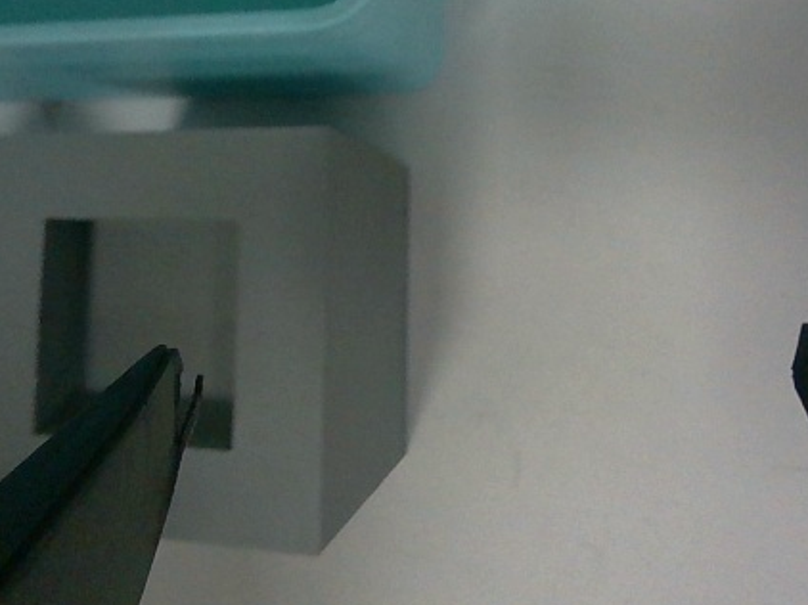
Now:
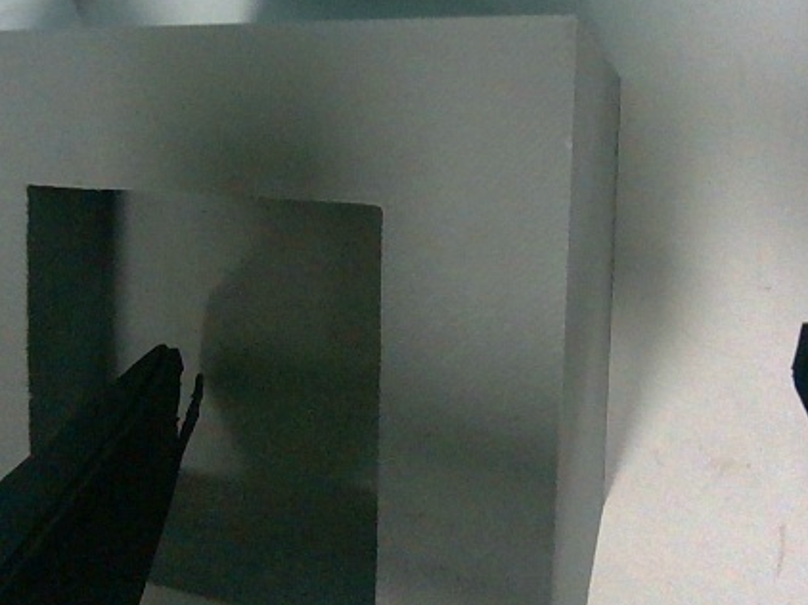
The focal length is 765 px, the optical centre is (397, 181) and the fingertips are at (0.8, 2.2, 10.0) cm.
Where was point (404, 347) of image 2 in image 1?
[250, 307]
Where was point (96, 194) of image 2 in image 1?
[82, 222]
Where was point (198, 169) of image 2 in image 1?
[141, 207]
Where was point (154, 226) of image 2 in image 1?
[113, 239]
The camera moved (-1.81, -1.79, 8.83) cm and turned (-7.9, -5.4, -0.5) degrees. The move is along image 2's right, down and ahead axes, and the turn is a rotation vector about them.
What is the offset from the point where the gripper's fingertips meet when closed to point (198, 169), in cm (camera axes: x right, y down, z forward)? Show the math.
In image 1: (141, 207)
Lens distortion: small
Corrected for the turn = (141, 207) rotated by (7.9, 5.4, 0.5) degrees = (218, 100)
Shift in y = 100 - 169 = -69 px
Pixels from centre = 100 - 181 = -81 px
Depth = (focal length · move down - pixels from centre · move ahead) / shift = (765 · (-1.79) - (-81) · 8.83) / (-69) = (-1369.35 - (-715.23)) / (-69) = -654.12 / (-69) = 9.5 cm
Right of the camera = (x - centre x) · depth / focal length = (198 - 397) · 9.5 / 765 = -2.5 cm
Down from the camera = (y - centre y) · depth / focal length = (169 - 181) · 9.5 / 765 = -0.1 cm
From the fingertips = (right, down, depth) - fingertips = (-2.5, -0.1, 9.5) - (0.8, 2.2, 10.0) = (-3.3, -2.3, -0.5) cm
Is that point where the fingertips would close? no
